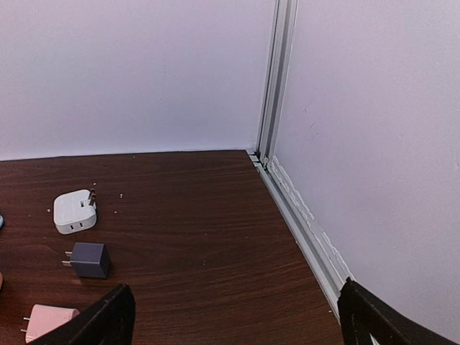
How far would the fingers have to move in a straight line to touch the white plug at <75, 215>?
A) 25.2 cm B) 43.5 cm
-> A
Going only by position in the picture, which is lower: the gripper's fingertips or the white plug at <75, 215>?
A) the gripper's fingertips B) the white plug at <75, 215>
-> A
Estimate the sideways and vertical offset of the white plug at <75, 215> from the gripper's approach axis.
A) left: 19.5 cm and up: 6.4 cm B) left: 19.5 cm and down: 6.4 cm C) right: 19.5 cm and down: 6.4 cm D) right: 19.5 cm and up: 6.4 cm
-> B
